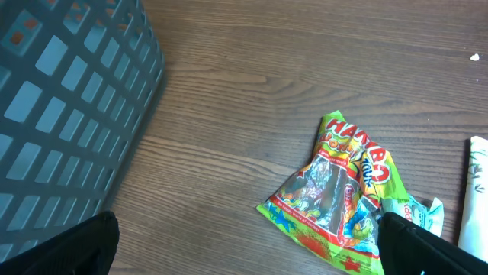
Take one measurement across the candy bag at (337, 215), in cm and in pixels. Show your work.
Actual size: about 13.6 cm
Edges: (311, 251), (385, 150)
Size in pixels = sqrt((385 - 311)^2 + (251 - 150)^2) = 125 px
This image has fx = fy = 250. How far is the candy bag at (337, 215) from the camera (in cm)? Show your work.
Distance = focal length * actual size / size in pixels = 250 * 13.6 / 125 = 27.2 cm
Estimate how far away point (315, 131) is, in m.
0.330
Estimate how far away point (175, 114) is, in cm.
35.8
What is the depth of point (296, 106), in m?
0.344
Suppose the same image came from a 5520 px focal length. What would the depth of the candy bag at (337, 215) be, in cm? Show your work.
Distance = focal length * actual size / size in pixels = 5520 * 13.6 / 125 = 600.6 cm
